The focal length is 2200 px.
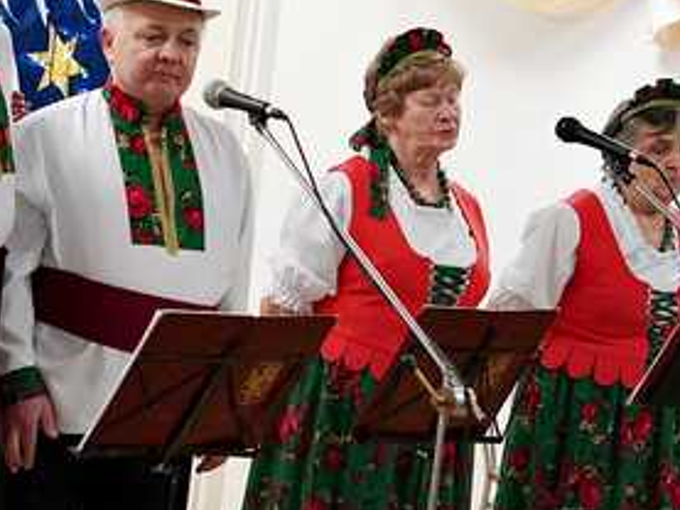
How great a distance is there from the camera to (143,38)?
417cm

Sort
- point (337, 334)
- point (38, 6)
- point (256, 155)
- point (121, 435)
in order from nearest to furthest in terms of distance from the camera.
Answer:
1. point (121, 435)
2. point (337, 334)
3. point (38, 6)
4. point (256, 155)

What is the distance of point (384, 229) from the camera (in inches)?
190

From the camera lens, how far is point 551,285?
5.18 meters

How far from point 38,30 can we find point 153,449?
10.6 feet

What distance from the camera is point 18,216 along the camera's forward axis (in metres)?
4.04

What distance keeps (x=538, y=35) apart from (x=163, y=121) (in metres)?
4.19

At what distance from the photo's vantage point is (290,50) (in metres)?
8.25

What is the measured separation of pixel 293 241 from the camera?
4.81 m

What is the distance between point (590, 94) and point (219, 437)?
4363 millimetres

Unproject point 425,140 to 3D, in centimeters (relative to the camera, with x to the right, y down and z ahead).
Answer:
(19, -25, 487)

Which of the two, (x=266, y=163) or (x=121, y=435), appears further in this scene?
(x=266, y=163)

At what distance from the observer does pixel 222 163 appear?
4.28 meters

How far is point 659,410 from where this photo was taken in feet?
17.1

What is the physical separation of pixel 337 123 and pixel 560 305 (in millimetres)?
3256

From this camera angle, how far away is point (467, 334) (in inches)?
166

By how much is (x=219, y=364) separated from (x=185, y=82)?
67 cm

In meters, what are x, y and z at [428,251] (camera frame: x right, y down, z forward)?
(0.19, -0.01, 4.86)

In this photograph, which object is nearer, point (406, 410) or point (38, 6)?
point (406, 410)

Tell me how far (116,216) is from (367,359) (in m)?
0.93

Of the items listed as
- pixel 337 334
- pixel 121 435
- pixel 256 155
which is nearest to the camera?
pixel 121 435

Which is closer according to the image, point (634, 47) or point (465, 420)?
point (465, 420)

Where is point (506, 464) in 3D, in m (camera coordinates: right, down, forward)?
(0.40, 0.50, 5.23)
